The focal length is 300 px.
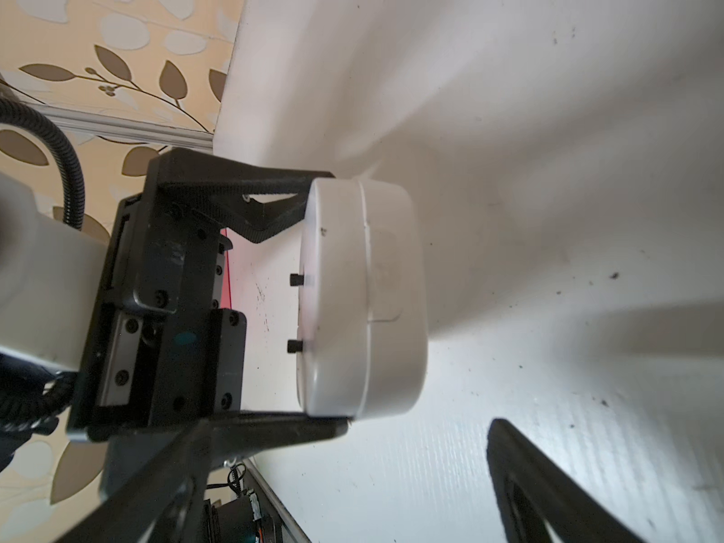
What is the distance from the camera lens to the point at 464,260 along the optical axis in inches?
5.75

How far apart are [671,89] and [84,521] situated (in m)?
0.170

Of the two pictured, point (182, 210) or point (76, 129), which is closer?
point (182, 210)

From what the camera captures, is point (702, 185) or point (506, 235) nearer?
point (702, 185)

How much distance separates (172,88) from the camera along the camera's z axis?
2.364 ft

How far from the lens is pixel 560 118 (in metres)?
0.111

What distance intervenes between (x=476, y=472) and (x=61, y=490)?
0.960 meters

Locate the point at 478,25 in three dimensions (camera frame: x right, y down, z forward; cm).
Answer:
(4.9, -9.9, 13.3)

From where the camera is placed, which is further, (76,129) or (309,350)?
(76,129)

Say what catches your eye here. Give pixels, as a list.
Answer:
- alarm [365, 301]

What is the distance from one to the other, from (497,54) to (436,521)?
21.5 centimetres

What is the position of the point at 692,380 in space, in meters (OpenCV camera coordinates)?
(0.091, 0.028, 0.090)

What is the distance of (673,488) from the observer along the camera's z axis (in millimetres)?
95

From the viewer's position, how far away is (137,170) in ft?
2.770

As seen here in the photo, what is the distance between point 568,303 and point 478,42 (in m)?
0.107

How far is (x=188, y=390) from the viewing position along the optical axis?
14.4 cm

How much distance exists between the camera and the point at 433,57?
152mm

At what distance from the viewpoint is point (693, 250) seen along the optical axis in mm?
88
